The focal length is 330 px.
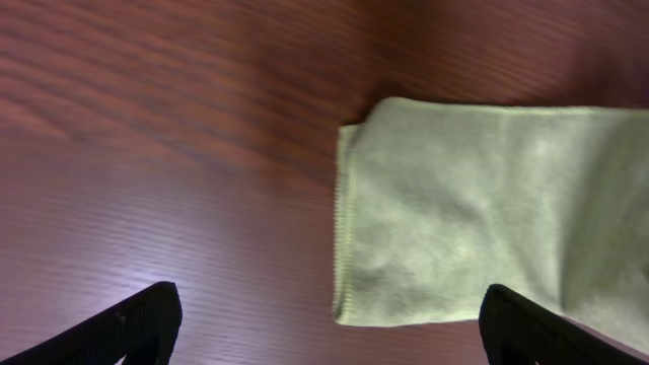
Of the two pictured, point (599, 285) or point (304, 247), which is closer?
point (304, 247)

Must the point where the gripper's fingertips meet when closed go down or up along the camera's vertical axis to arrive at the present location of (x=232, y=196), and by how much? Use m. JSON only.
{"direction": "up", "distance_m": 0.026}

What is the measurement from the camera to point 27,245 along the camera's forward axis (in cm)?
18.5

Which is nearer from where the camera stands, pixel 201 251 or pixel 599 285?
pixel 201 251

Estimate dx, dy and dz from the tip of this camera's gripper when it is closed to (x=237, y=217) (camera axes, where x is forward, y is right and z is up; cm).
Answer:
(11.3, -5.5, 1.2)

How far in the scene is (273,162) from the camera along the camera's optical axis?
0.210m

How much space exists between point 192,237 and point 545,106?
27.1 cm

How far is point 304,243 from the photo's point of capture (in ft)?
0.719

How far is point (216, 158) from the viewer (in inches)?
7.99

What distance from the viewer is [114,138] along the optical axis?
0.623 ft

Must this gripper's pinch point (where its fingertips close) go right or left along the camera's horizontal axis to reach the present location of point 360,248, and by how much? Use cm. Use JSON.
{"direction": "right", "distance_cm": 2.3}

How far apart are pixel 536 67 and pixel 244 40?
21.3 centimetres

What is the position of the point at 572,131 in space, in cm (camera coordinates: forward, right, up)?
(25.6, 19.3, 4.1)

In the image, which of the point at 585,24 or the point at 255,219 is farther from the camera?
the point at 585,24

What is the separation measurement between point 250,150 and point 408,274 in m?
0.135

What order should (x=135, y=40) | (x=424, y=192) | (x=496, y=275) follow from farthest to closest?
1. (x=496, y=275)
2. (x=424, y=192)
3. (x=135, y=40)

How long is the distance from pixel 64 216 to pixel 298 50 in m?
0.170

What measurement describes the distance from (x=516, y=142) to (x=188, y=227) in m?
0.241

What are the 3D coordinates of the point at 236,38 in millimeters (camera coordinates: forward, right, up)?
(199, -55, 88)

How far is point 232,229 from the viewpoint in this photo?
208 mm

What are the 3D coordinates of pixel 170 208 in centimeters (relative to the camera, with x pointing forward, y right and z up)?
(20.0, -9.5, -1.5)

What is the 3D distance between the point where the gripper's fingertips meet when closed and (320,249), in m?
0.127

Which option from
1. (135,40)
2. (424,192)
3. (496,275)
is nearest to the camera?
(135,40)

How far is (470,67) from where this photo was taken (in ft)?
0.766

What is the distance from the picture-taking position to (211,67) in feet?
0.649

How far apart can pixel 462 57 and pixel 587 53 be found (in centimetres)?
11.0

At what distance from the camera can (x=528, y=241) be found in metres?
0.257
